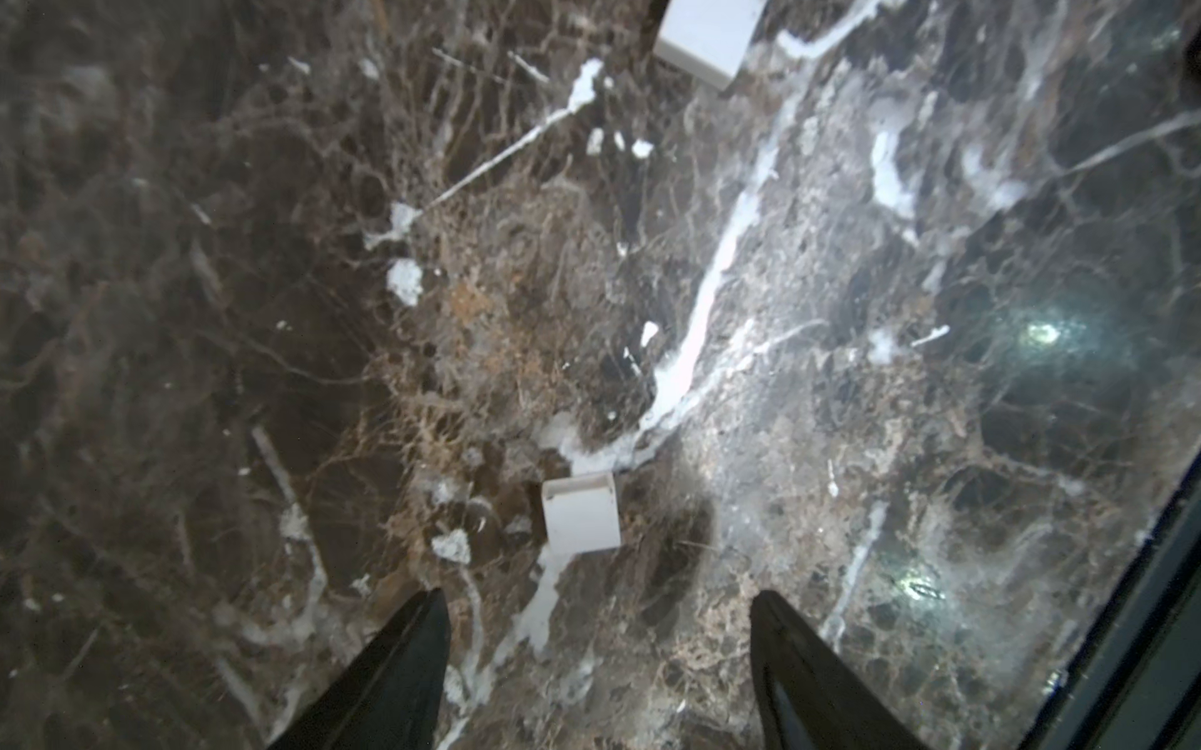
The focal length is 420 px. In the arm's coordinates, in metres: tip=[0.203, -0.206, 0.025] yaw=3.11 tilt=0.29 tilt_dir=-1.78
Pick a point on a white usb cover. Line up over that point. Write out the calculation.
White usb cover: pixel (582, 498)
Where the gripper would land: (591, 563)
Error right in the image: about -0.003 m
Error up in the image: about 0.019 m
Image right, in the arm's axes = (cos(yaw), sin(yaw)) = (cos(3.11), sin(3.11)) = (-1.000, 0.032)
Image up, in the arm's axes = (-sin(yaw), cos(yaw)) = (-0.032, -1.000)
Move = error right * image right + error up * image up = -0.003 * (-1.000, 0.032) + 0.019 * (-0.032, -1.000) = (0.002, -0.019) m
Target = tip + move = (0.203, -0.206) + (0.002, -0.019) = (0.205, -0.225) m
Distance to move = sqrt(0.002^2 + (-0.019)^2) = 0.019 m
Lined up already (within 0.02 m)? 0.019 < 0.02, so yes
